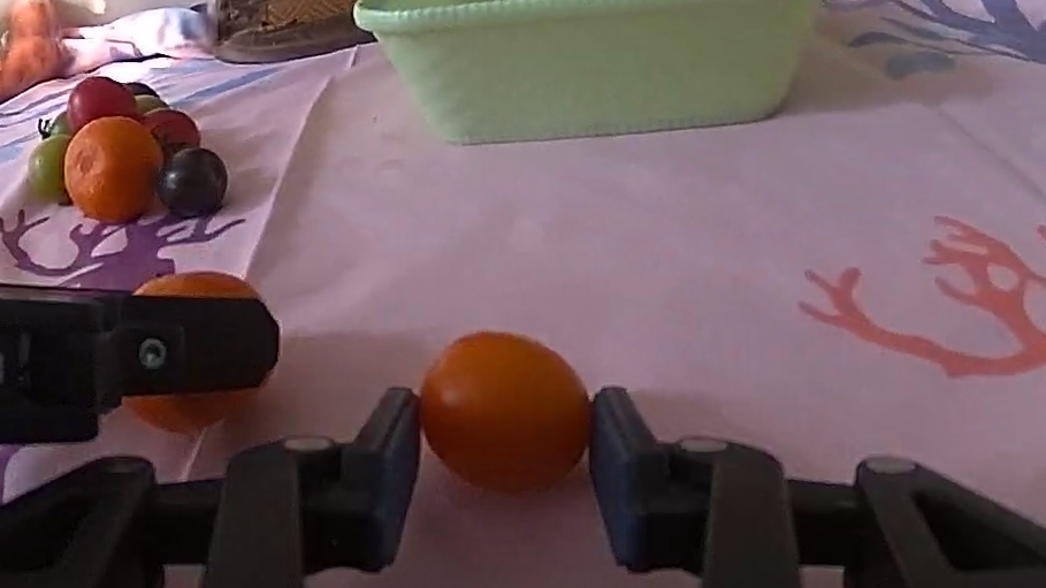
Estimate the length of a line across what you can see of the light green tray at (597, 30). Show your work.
Actual span ≈ 14.7 cm
Opposite edges: (385, 49), (814, 12)
Span in pixels = √((814 − 385)² + (49 − 12)²) = 431 px
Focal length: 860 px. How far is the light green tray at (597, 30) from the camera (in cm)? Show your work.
Depth = focal length × actual span ÷ span in pixels = 860 × 14.7 ÷ 431 = 29.3 cm
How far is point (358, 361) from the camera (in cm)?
20.3
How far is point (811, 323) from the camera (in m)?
0.193
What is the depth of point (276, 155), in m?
0.324
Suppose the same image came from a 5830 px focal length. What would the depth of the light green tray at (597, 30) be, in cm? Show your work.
Depth = focal length × actual span ÷ span in pixels = 5830 × 14.7 ÷ 431 = 198.8 cm
